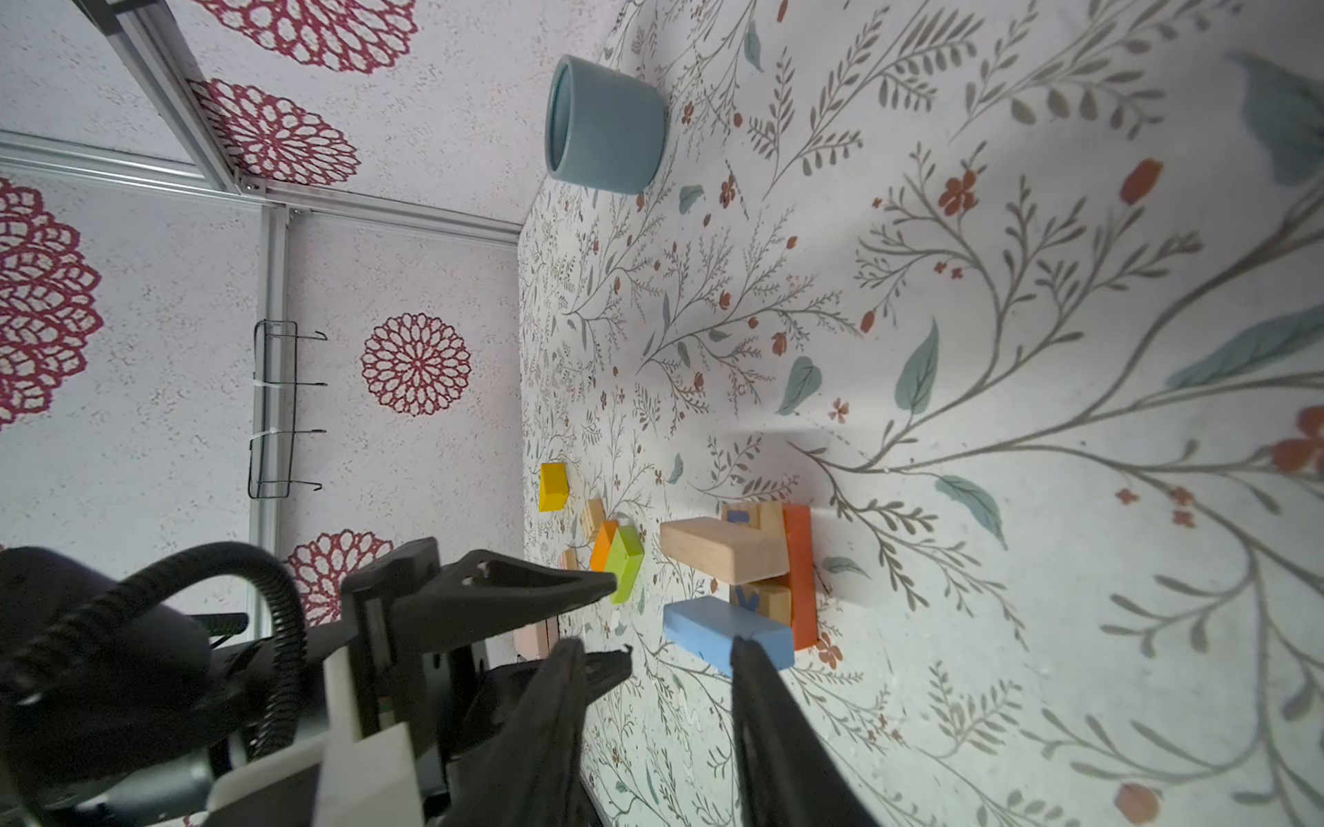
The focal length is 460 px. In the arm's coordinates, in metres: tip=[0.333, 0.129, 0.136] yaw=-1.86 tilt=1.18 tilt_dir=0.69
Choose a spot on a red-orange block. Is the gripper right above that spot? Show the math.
Red-orange block: at (798, 573)
Going straight down, the gripper lands at: (992, 579)
Error right in the picture ≈ -0.077 m
Error up in the picture ≈ -0.016 m
Picture right, in the arm's axes = (cos(yaw), sin(yaw)) = (cos(-1.86), sin(-1.86)) = (-0.285, -0.958)
Picture up, in the arm's axes = (-sin(yaw), cos(yaw)) = (0.958, -0.285)
Move = error right × picture right + error up × picture up = -0.077 × (-0.285, -0.958) + (-0.016) × (0.958, -0.285) = (0.007, 0.078) m
Target = tip + move = (0.333, 0.129) + (0.007, 0.078) = (0.340, 0.207) m
Distance to move = √(0.007² + 0.078²) = 0.078 m
Lined up (within 0.02 m)? 0.078 ≥ 0.02, so no
